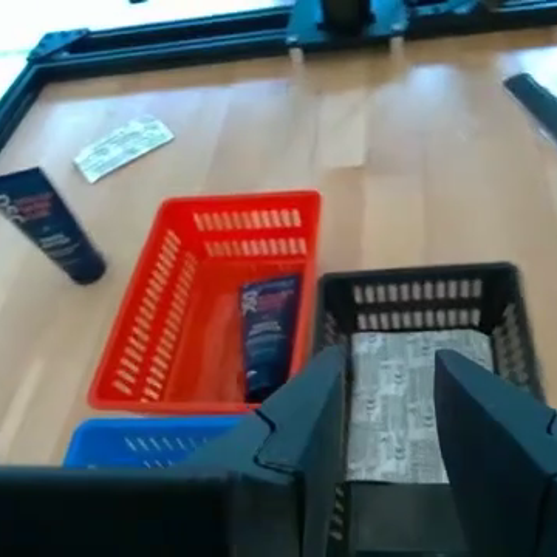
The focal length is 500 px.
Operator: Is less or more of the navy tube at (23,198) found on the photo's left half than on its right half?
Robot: more
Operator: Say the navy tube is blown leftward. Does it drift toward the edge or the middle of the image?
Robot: the edge
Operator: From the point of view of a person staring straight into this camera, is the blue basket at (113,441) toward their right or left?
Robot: right
